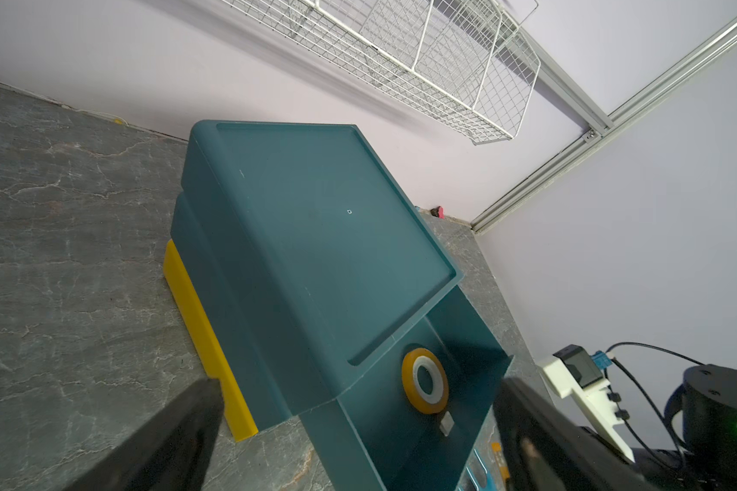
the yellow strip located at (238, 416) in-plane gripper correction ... Left 11.1 cm; down 19.0 cm
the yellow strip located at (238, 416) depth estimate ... 28.0 cm
